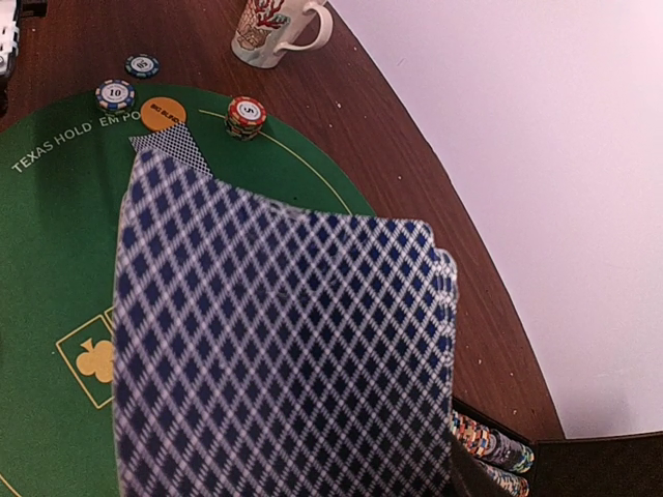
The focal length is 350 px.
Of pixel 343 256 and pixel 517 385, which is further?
pixel 517 385

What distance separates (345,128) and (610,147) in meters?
0.388

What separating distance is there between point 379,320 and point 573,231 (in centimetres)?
52.5

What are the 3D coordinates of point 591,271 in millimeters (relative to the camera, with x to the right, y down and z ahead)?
(390, 41, 441)

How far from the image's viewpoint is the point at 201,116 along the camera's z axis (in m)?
0.339

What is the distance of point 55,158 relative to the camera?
231 mm

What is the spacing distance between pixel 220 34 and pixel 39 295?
40.5 centimetres

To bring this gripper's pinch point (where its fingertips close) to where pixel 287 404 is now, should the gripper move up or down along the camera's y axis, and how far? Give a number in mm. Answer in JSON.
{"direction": "up", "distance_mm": 29}

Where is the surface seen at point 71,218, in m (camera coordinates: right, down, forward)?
(-0.211, -0.021, 0.225)

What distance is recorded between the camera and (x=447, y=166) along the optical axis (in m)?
0.586

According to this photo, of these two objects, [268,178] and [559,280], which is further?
[559,280]

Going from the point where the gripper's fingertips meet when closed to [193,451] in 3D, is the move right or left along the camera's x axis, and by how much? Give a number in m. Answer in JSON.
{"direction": "left", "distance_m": 0.022}

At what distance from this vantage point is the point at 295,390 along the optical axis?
5.4cm

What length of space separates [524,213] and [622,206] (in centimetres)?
16.1

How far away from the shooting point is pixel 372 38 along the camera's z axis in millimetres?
625

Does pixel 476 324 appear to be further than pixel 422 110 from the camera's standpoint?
No

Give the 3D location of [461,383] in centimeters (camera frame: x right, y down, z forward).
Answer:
(15.4, 17.1, 39.4)

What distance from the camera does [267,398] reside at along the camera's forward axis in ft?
0.169

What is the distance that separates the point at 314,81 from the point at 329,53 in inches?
4.50

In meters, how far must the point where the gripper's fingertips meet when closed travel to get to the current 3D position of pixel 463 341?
0.381

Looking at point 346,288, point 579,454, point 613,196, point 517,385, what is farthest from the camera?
point 517,385

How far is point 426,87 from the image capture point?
576mm

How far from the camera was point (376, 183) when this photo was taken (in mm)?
457

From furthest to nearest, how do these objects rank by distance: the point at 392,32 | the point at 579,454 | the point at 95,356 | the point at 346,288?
1. the point at 392,32
2. the point at 579,454
3. the point at 95,356
4. the point at 346,288

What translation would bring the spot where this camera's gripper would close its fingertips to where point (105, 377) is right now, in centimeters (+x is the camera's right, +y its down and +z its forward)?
(-16.5, 3.8, 10.7)

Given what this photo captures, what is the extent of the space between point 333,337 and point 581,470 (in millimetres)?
486

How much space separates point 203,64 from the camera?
37.4 cm
